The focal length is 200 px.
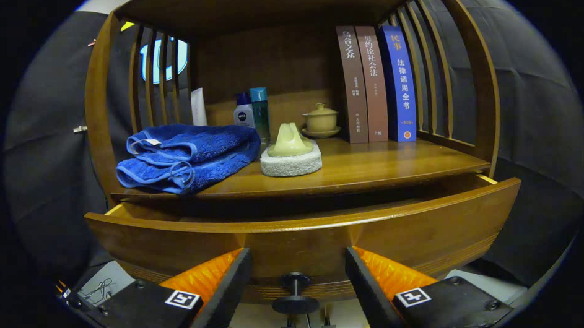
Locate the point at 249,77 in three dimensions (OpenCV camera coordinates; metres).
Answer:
(-0.112, -0.260, 0.480)

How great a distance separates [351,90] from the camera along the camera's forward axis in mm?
327

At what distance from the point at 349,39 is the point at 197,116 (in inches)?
14.80

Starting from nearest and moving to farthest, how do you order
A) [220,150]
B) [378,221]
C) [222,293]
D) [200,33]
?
[222,293], [378,221], [220,150], [200,33]

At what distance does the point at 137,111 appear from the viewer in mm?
269

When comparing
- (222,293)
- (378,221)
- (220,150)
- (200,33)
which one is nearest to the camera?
(222,293)

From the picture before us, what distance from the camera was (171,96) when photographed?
384 millimetres

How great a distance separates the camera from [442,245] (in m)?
0.121

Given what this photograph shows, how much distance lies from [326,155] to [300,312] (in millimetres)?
245

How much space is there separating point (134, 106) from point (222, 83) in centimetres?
27.6

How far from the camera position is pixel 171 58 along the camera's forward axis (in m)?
0.366

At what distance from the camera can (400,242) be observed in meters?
0.121

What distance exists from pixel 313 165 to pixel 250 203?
0.084 meters

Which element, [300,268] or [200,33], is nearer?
[300,268]

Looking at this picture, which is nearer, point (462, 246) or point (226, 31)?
point (462, 246)

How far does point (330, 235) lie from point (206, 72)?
1.852ft

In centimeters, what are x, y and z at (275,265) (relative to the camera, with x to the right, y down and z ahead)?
(-1.2, 8.2, 12.6)

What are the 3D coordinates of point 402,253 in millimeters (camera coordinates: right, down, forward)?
(83, 78, 123)

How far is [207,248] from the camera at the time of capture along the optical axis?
12.6cm

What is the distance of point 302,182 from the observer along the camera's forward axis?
0.665 ft

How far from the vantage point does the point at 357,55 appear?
0.301 metres

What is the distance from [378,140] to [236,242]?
32.3cm

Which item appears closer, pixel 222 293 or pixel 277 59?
pixel 222 293
